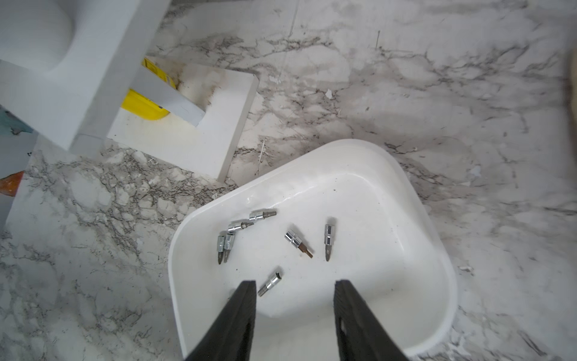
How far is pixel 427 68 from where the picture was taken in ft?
0.778

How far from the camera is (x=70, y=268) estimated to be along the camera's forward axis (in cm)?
33.3

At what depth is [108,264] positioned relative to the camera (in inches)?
12.35

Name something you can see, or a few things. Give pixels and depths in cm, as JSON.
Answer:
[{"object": "yellow can", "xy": [143, 106], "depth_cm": 27.4}]

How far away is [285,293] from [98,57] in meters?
0.258

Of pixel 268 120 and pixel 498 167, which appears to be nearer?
pixel 498 167

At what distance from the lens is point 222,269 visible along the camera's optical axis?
0.859 feet

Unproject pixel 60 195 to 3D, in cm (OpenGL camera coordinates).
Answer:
(-42.1, -2.8, -36.9)

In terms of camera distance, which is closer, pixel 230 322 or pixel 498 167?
pixel 230 322

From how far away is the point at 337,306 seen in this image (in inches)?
3.80

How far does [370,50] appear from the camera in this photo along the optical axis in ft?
0.852

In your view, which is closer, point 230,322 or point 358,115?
point 230,322

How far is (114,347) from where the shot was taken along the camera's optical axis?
0.286m

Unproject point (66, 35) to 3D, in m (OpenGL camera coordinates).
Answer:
(-0.167, 0.100, -0.150)

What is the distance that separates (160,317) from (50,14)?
31.4 cm

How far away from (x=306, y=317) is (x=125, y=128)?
1.244 ft

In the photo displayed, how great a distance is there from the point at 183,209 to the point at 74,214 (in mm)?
227

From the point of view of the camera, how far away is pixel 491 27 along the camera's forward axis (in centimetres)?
22.6
